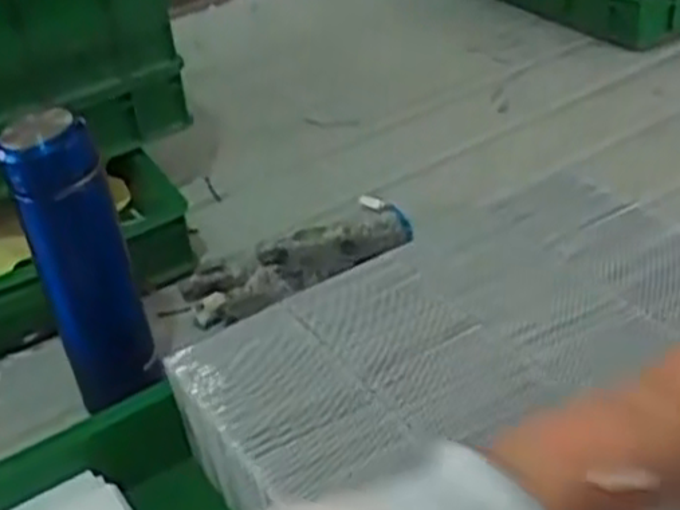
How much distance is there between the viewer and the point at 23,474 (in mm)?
592

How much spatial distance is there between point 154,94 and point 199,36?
373 mm

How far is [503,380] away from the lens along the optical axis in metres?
0.565

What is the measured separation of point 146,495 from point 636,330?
331mm

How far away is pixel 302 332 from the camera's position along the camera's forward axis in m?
0.615

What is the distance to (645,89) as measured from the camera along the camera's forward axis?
107.5 centimetres

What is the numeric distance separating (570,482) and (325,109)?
36.57 inches

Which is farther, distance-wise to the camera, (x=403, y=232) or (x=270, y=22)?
(x=270, y=22)

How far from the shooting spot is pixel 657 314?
59.5 cm

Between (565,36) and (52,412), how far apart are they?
762 mm

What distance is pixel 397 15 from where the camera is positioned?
4.107ft

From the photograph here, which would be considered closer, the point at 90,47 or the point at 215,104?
the point at 90,47

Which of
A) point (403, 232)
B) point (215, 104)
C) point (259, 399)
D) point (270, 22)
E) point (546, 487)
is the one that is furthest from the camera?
point (270, 22)

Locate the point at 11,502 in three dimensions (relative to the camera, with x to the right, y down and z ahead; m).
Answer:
(-0.201, 0.152, 0.581)

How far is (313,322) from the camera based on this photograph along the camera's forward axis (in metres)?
0.620

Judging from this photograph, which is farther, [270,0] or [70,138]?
[270,0]

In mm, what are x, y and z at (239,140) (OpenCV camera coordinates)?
(-113, -128, 1064)

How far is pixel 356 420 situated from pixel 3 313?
375 millimetres

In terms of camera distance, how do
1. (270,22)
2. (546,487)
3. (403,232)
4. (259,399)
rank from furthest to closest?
1. (270,22)
2. (403,232)
3. (259,399)
4. (546,487)

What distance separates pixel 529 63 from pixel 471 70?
0.089 meters

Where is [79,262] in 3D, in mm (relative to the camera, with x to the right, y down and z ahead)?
(-177, 5, 644)

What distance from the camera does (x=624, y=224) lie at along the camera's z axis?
67.2 cm

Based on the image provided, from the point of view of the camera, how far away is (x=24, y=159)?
597mm
